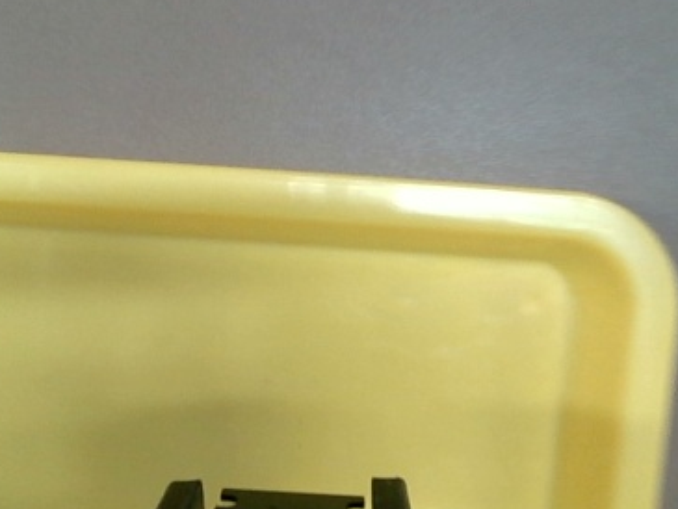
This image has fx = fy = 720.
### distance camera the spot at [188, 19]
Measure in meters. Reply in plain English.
The estimated depth of the spot at [188, 19] from the camera is 0.239m.

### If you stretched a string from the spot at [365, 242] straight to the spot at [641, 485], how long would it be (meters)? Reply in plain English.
distance from the spot at [365, 242] to the spot at [641, 485] is roughly 0.116m

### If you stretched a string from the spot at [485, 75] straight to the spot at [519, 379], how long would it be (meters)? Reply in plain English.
The estimated distance from the spot at [519, 379] to the spot at [485, 75] is 0.105m.

